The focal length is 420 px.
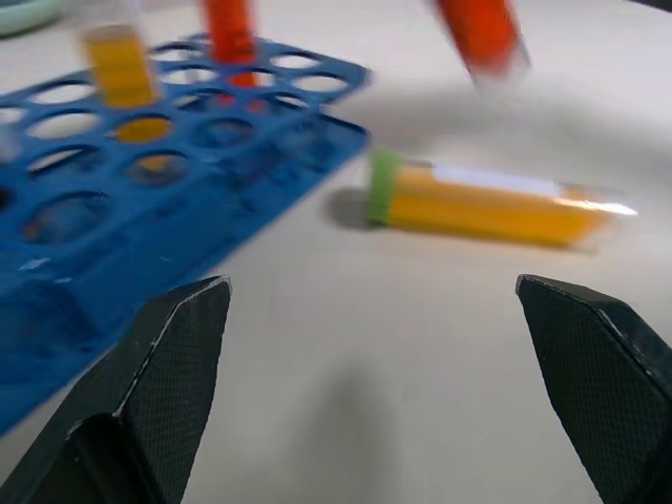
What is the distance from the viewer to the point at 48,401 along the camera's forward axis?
0.137m

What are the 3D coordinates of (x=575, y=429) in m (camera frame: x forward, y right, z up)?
(0.079, 0.046, -0.034)

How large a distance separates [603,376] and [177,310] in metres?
0.074

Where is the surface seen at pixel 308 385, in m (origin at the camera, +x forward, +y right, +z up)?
(0.143, -0.010, -0.045)

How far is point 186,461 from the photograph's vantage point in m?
0.072

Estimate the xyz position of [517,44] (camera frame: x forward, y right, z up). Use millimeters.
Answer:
(189, 83, 96)

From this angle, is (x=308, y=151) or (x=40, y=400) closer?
(x=40, y=400)

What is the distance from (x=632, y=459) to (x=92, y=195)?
17.1 centimetres

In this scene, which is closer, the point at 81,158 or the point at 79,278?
the point at 79,278

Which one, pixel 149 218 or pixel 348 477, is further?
pixel 149 218

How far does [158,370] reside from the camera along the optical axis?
6.4cm

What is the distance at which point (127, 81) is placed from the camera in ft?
0.641

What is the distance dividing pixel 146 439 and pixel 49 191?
0.418ft

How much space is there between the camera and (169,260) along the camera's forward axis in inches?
6.38

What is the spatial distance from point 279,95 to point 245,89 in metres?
0.019

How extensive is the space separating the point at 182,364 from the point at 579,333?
0.072 meters

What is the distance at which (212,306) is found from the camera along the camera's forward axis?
89mm

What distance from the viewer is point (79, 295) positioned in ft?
0.442

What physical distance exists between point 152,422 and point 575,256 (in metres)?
0.192

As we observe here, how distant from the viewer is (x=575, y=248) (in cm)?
19.6

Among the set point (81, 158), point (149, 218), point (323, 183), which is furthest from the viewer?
point (323, 183)

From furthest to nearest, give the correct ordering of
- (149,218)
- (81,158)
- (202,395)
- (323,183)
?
(323,183) → (81,158) → (149,218) → (202,395)

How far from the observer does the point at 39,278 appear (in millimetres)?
122
